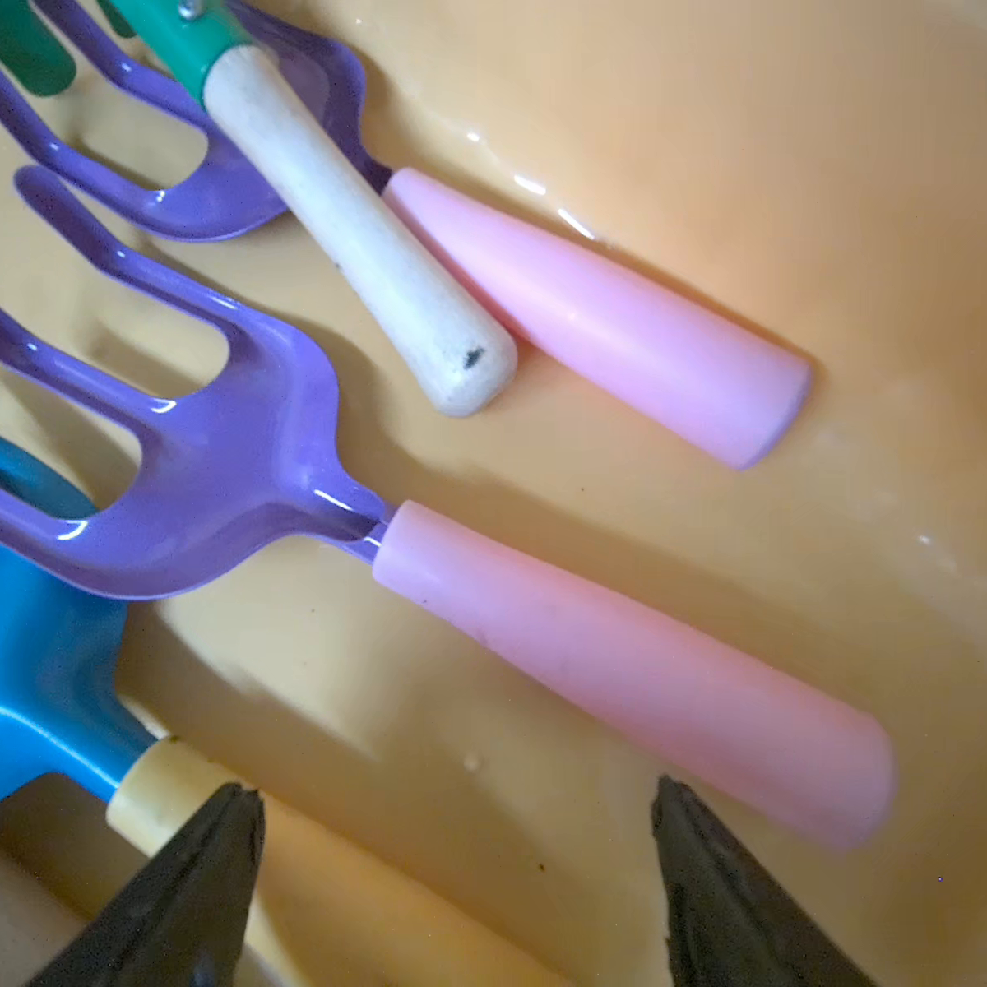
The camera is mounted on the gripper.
The lateral shift required before the jaws line up with the pink handle at (701,704) is 0.05 m right.
